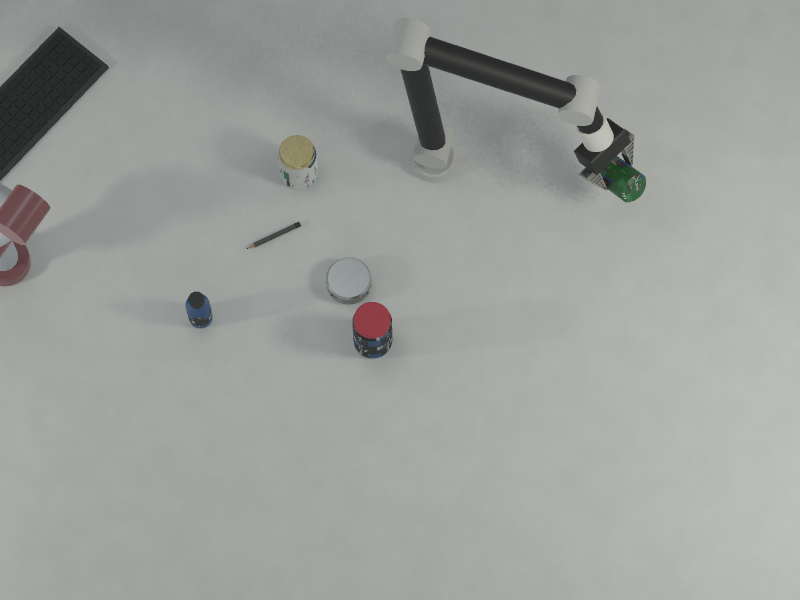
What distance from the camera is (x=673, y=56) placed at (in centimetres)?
463.9

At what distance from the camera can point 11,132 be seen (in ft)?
15.00

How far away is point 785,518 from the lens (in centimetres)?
434.8

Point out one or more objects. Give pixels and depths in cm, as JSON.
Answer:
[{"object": "pencil", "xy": [275, 235], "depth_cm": 451.1}, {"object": "jar", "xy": [623, 180], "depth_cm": 436.3}]

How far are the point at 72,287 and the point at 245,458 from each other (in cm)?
47.0

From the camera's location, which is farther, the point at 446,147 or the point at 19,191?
the point at 446,147

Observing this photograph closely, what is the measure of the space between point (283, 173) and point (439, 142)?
30.7 cm

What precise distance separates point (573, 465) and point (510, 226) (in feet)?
1.57

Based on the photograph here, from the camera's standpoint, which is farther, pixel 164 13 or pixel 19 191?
pixel 164 13

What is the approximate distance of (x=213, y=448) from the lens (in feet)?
14.40

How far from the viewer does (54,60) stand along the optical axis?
4617mm

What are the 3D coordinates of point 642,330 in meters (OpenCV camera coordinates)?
(0.454, 0.057, 4.462)

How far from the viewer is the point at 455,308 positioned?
14.683 ft

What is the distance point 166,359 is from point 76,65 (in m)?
0.62

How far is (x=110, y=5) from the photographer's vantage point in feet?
15.33

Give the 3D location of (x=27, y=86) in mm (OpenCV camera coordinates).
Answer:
(-718, -412, 4600)

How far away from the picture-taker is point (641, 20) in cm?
466.4

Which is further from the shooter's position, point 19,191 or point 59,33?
point 59,33
